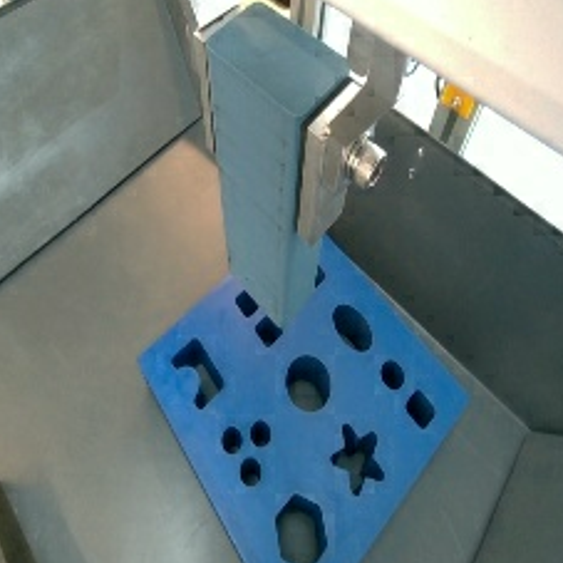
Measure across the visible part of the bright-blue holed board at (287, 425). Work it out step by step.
Real size ≈ 22.6 cm
Edges: (209, 493), (405, 325)
Apparent size = sqrt((405 - 209)^2 + (493 - 325)^2) = 258 px
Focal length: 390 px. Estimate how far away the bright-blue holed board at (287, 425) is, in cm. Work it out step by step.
Distance = focal length * real size / apparent size = 390 * 22.6 / 258 = 34.2 cm
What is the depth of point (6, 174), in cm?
48.1
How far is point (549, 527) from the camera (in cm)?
32.7
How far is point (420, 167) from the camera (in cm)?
39.2
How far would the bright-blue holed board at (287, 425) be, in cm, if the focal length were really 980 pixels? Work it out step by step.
Distance = focal length * real size / apparent size = 980 * 22.6 / 258 = 85.8 cm
